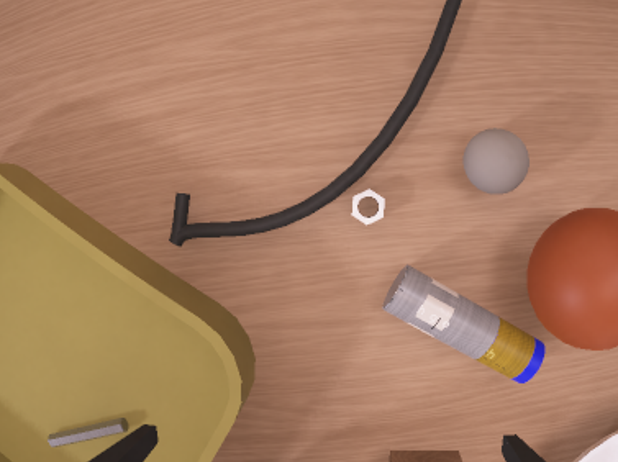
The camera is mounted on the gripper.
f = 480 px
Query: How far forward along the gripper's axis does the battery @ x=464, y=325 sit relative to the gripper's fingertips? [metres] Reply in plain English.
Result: The fingertips would come level with the battery @ x=464, y=325 after a forward move of 0.072 metres.
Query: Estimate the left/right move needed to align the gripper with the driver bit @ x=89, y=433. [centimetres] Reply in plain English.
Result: To line the gripper up with the driver bit @ x=89, y=433, it needs to move 13.0 centimetres to the left.
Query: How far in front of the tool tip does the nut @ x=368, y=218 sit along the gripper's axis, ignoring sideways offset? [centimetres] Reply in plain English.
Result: For the fingertips to be even with the nut @ x=368, y=218, the arm must advance 8.5 centimetres.
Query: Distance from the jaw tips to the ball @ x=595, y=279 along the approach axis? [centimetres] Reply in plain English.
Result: The approach-axis offset between the TCP and the ball @ x=595, y=279 is 4.0 centimetres.
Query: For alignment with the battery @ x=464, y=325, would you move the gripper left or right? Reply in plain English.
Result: With respect to the fingers, the battery @ x=464, y=325 is located on the right.
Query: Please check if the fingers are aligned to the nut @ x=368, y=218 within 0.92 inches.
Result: no
